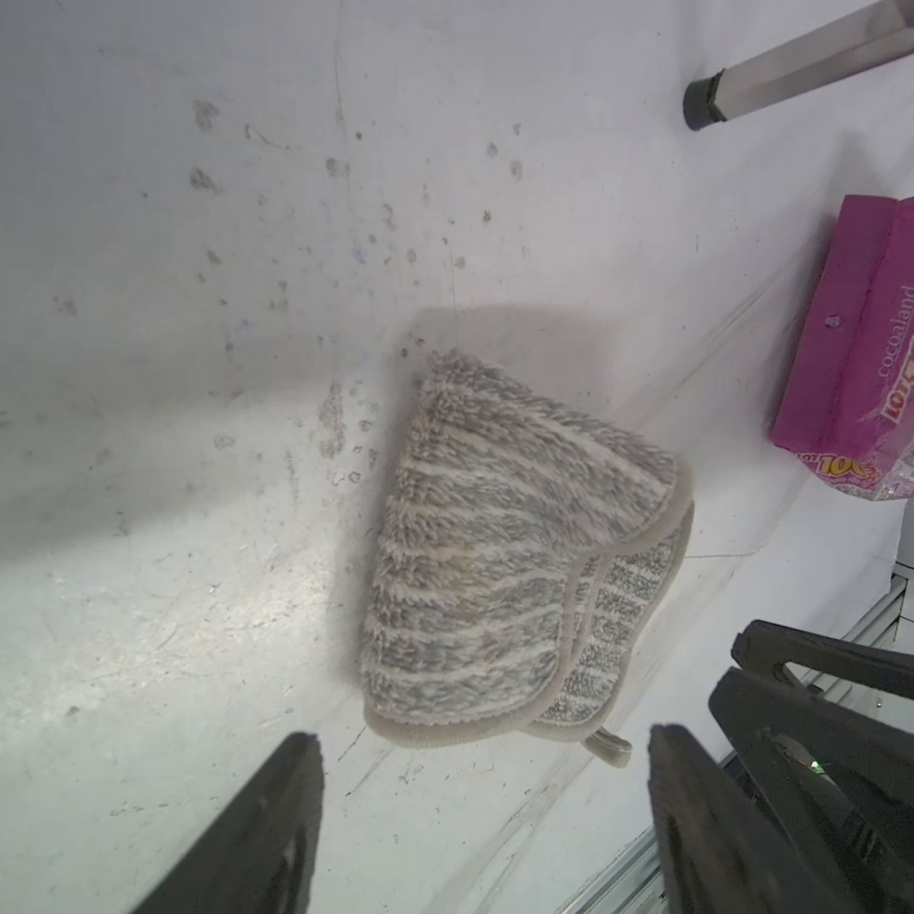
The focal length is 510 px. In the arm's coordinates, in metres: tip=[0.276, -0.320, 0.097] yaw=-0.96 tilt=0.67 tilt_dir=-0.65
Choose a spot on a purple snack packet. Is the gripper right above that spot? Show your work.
Purple snack packet: pixel (882, 404)
Where the gripper would land: (307, 579)
Error right in the picture: about 0.276 m
Error up in the picture: about 0.026 m
Picture right, in the arm's axes = (cos(yaw), sin(yaw)) = (cos(-0.96), sin(-0.96)) = (0.574, -0.819)
Picture up, in the arm's axes = (-sin(yaw), cos(yaw)) = (0.819, 0.574)
Move = error right * picture right + error up * picture up = 0.276 * (0.574, -0.819) + 0.026 * (0.819, 0.574) = (0.180, -0.211) m
Target = tip + move = (0.276, -0.320) + (0.180, -0.211) = (0.456, -0.531) m
Distance to move = sqrt(0.180^2 + (-0.211)^2) = 0.277 m
Lined up (within 0.02 m)? 0.277 >= 0.02, so no
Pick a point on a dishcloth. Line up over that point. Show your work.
Dishcloth: pixel (537, 516)
Where the gripper would land: (307, 579)
Error right in the picture: about 0.068 m
Error up in the picture: about 0.011 m
Picture right, in the arm's axes = (cos(yaw), sin(yaw)) = (cos(-0.96), sin(-0.96)) = (0.574, -0.819)
Picture up, in the arm's axes = (-sin(yaw), cos(yaw)) = (0.819, 0.574)
Move = error right * picture right + error up * picture up = 0.068 * (0.574, -0.819) + 0.011 * (0.819, 0.574) = (0.048, -0.049) m
Target = tip + move = (0.276, -0.320) + (0.048, -0.049) = (0.324, -0.369) m
Distance to move = sqrt(0.048^2 + (-0.049)^2) = 0.069 m
Lined up to begin with (within 0.02 m)? 0.069 >= 0.02, so no
